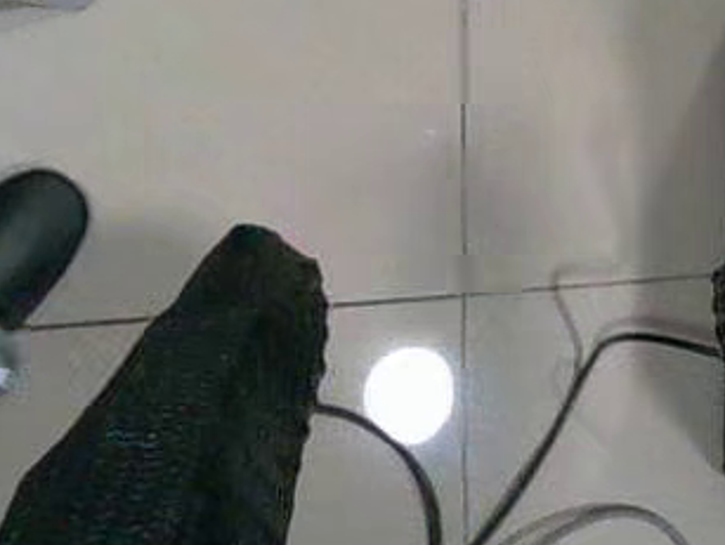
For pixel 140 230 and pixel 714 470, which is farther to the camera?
pixel 714 470

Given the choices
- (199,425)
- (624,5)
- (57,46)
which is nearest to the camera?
(199,425)

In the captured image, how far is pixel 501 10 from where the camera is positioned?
704 millimetres

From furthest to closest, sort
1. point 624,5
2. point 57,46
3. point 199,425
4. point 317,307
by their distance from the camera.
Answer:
1. point 624,5
2. point 57,46
3. point 317,307
4. point 199,425

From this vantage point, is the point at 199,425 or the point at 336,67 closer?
the point at 199,425

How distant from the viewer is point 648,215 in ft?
2.497

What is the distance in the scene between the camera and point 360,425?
72.3cm

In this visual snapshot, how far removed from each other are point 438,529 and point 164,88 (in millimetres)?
390

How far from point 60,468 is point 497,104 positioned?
26.47 inches

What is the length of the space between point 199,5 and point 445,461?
0.384m

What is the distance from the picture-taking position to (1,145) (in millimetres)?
638

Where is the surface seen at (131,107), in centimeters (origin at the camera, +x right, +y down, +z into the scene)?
(-15.6, -11.2, 64.6)

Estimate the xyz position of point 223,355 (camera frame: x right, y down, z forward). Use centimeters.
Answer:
(-1.1, 0.6, 7.5)

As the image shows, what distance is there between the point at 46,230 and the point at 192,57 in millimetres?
150

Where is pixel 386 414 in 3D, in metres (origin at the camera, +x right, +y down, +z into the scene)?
(0.018, 0.106, 0.725)

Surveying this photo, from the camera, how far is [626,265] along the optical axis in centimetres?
76.0

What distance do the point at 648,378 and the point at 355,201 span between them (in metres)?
0.293

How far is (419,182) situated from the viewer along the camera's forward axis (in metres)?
0.707

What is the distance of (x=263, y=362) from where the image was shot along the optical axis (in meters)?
0.080

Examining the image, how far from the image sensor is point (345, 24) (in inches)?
26.57

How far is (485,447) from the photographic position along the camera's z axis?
2.451 ft

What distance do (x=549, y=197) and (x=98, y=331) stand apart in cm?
34.8

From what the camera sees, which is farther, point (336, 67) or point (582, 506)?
point (582, 506)
